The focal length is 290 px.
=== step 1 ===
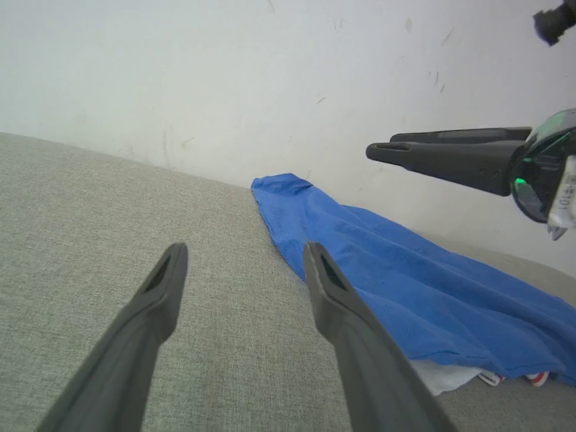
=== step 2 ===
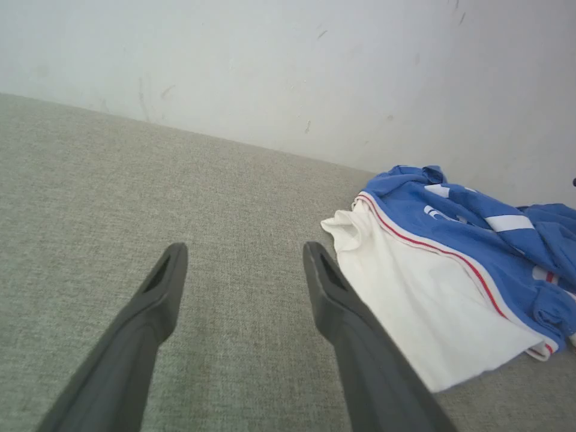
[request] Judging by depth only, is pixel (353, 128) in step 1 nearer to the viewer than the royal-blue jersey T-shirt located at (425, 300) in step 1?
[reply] nope
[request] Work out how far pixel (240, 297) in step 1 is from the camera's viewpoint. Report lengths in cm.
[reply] around 22.2 centimetres
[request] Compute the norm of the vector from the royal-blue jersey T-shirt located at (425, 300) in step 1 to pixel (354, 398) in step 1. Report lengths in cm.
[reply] around 22.6 centimetres
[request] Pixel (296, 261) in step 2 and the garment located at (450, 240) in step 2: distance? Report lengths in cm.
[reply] around 14.4 centimetres
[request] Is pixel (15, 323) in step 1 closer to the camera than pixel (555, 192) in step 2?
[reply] yep
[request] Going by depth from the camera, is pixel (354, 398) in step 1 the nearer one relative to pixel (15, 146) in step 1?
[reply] yep
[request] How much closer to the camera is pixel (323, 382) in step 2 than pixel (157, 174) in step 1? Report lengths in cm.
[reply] 23.0 centimetres
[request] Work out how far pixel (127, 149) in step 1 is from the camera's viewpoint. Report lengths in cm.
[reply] around 50.6 centimetres
